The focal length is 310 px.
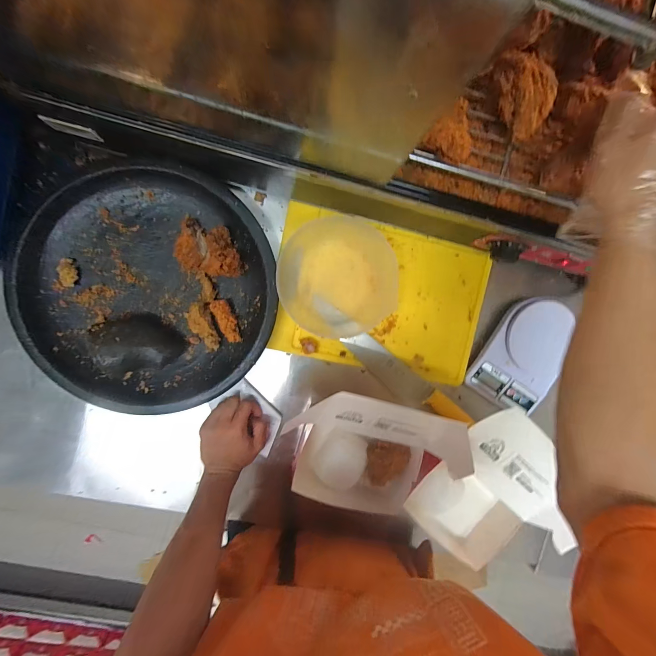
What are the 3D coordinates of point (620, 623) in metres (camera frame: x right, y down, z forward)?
(0.181, 0.183, 0.191)

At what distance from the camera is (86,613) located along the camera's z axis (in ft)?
3.791

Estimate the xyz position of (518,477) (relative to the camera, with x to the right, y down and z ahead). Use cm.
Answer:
(29.9, 23.4, 48.3)

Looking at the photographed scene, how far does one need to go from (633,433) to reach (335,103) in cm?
42.1

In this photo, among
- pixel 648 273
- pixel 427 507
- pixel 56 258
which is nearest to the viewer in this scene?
pixel 648 273

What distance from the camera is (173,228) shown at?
0.454 metres

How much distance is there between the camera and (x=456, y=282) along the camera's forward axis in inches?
20.19

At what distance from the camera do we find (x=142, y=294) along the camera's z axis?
45.8 cm

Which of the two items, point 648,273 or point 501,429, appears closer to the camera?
point 648,273

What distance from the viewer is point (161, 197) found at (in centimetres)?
44.0

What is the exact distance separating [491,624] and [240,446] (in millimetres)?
350

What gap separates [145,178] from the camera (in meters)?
0.428

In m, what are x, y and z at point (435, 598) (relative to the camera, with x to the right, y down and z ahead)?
(0.105, 0.264, 0.302)

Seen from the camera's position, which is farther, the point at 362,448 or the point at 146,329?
the point at 362,448

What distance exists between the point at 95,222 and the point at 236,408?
33.3cm

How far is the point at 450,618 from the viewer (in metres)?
0.272

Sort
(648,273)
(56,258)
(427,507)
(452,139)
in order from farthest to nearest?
(427,507)
(56,258)
(452,139)
(648,273)

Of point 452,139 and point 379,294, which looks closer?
point 452,139

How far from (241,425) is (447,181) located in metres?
0.447

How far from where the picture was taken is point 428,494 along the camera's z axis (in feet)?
1.616

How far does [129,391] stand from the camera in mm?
443

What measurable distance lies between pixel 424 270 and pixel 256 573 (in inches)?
20.12

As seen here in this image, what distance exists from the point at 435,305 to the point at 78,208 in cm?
54.2
